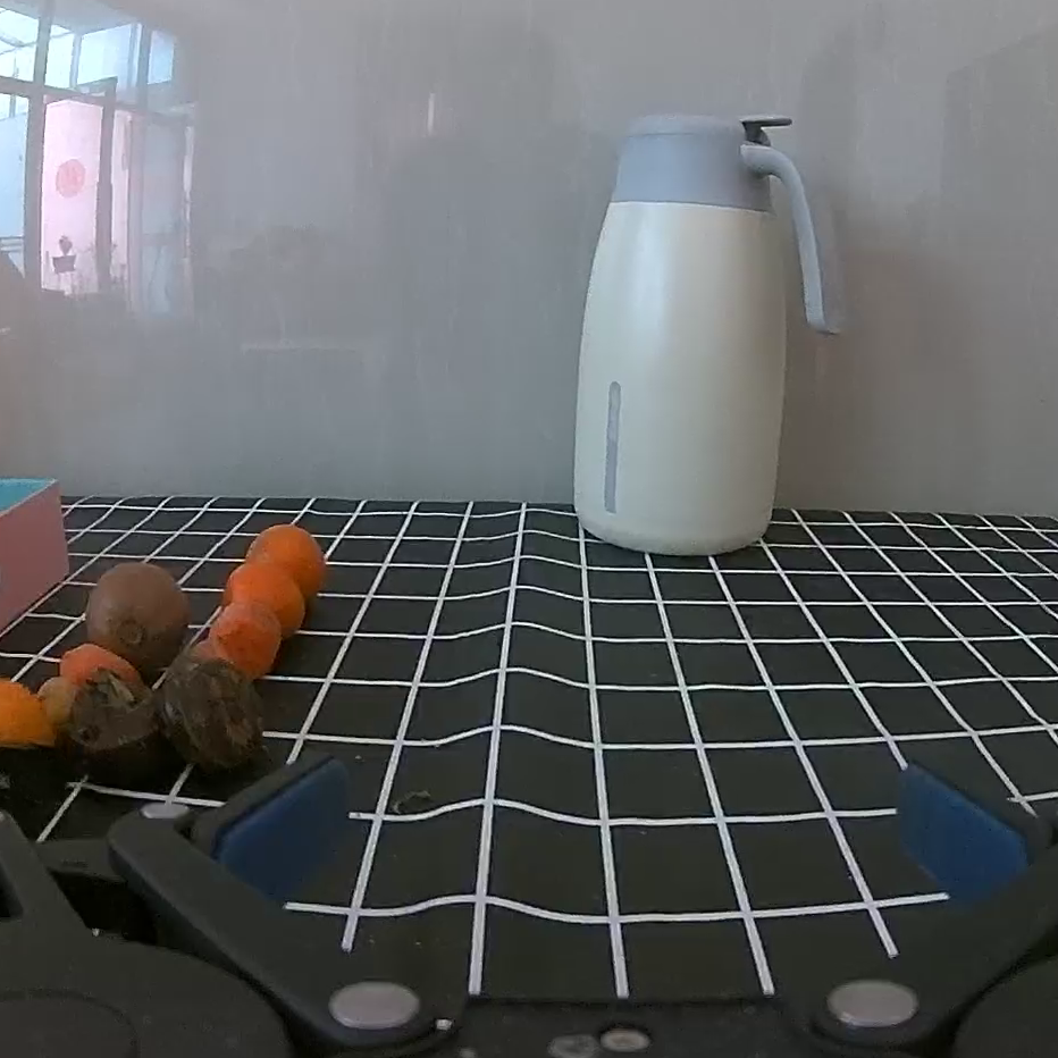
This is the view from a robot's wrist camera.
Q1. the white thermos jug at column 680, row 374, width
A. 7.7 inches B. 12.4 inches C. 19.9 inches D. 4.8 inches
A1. D

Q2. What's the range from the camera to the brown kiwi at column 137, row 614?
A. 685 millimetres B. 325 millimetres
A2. B

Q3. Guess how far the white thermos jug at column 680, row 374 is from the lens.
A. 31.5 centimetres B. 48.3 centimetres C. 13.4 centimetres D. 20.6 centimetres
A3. B

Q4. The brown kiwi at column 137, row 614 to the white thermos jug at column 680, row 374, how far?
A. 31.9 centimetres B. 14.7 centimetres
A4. A

